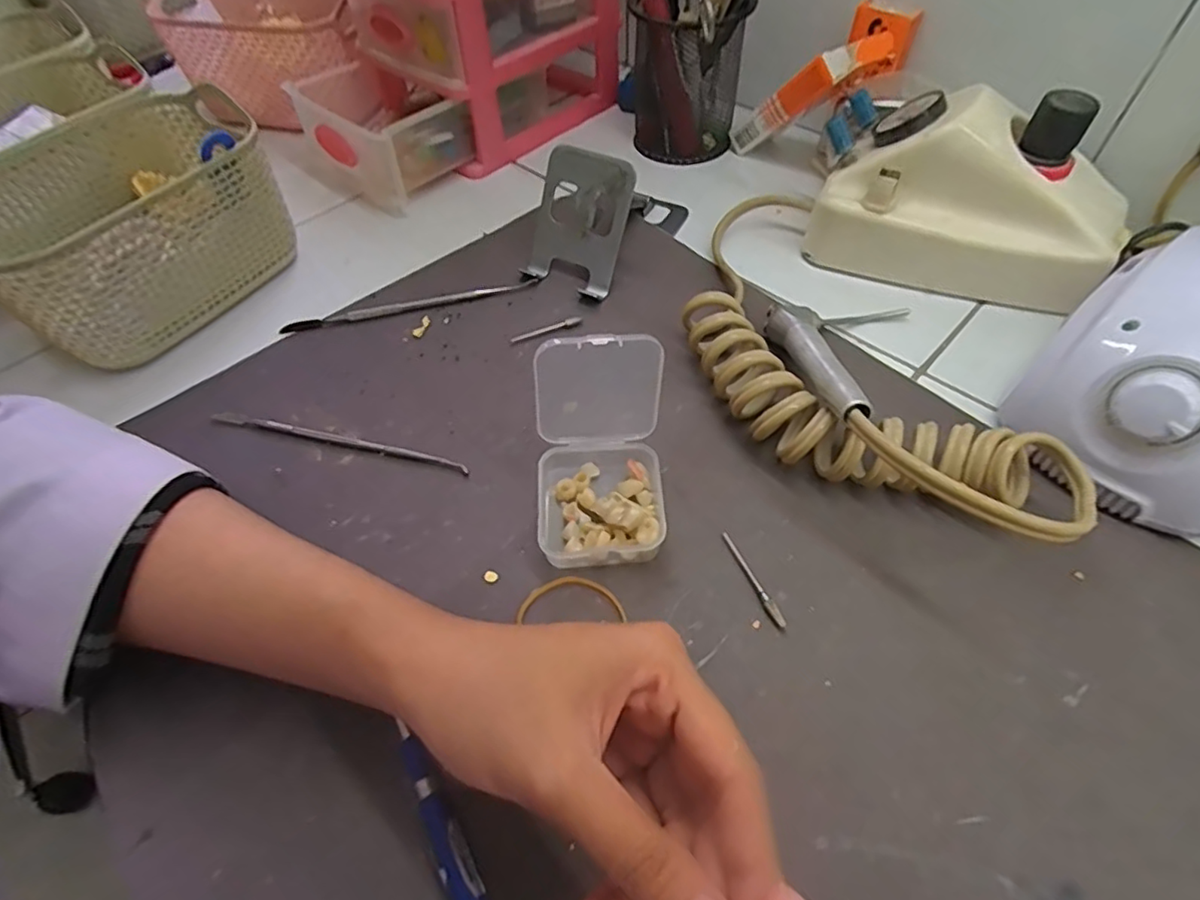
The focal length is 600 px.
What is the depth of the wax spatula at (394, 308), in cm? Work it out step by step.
Edge pixels: (280, 329), (539, 282)
Actual size across the line of sight ≈ 16.5 cm
Size in the image = √((539 − 280)² + (329 − 282)²) = 263 px
Depth = focal length × actual size / size in the image = 600 × 16.5 / 263 = 37.6 cm
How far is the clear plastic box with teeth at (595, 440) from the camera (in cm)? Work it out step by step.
Edge pixels: (596, 334), (600, 566)
Actual size across the line of sight ≈ 10.2 cm
Size in the image = √((600 − 596)² + (566 − 334)²) = 232 px
Depth = focal length × actual size / size in the image = 600 × 10.2 / 232 = 26.4 cm
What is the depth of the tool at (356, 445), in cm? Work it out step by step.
Edge pixels: (215, 415), (467, 470)
Actual size across the line of sight ≈ 13.4 cm
Size in the image = √((467 − 215)² + (470 − 415)²) = 258 px
Depth = focal length × actual size / size in the image = 600 × 13.4 / 258 = 31.2 cm
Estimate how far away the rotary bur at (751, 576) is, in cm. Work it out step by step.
Edge pixels: (721, 534), (785, 631)
Actual size across the line of sight ≈ 5.0 cm
Size in the image = √((785 − 721)² + (631 − 534)²) = 116 px
Depth = focal length × actual size / size in the image = 600 × 5.0 / 116 = 25.9 cm
